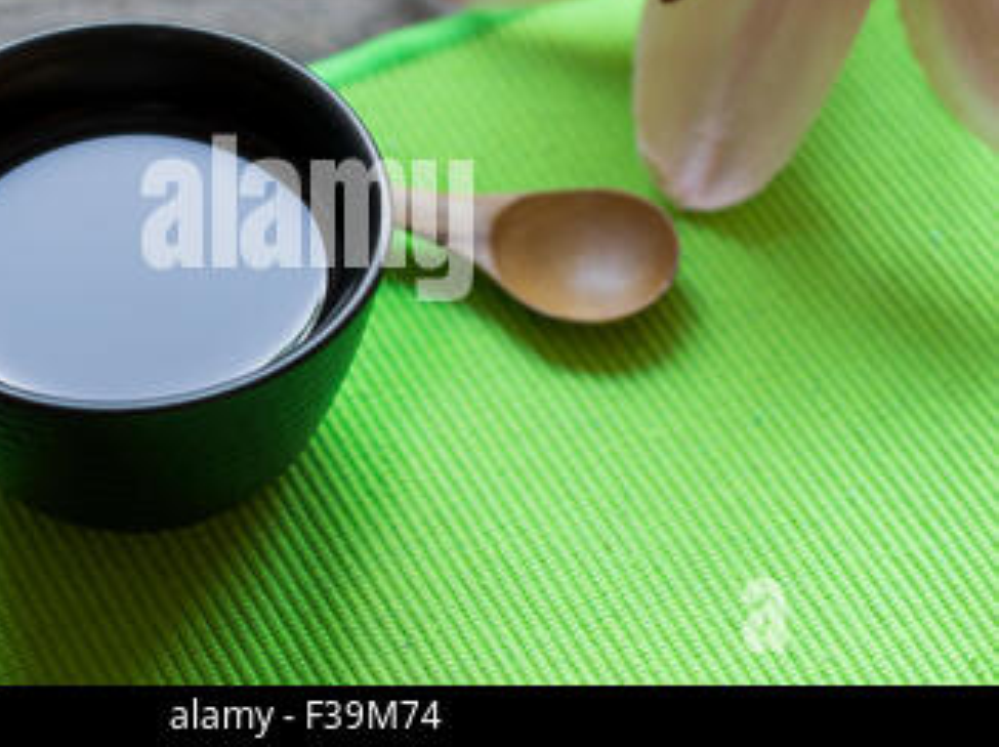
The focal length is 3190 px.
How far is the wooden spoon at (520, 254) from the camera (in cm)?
57.6
